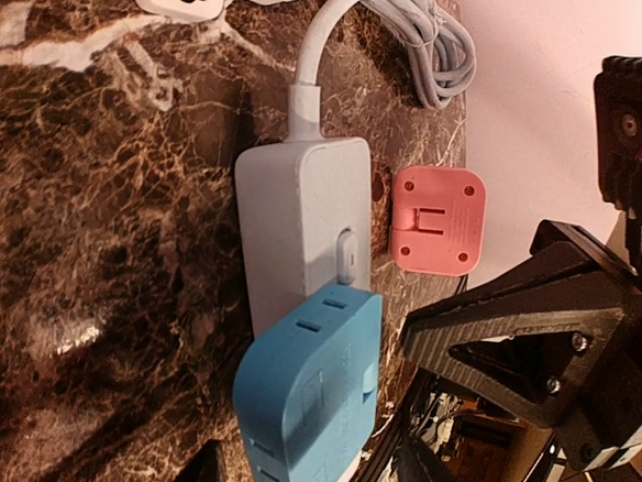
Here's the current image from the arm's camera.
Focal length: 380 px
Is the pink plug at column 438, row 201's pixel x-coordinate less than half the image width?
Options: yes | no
no
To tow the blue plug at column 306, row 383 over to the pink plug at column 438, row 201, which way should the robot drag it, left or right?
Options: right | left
right
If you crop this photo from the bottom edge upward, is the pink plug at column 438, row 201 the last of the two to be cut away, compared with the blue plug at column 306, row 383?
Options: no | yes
yes
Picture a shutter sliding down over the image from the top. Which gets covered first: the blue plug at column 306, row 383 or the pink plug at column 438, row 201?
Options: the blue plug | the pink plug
the pink plug
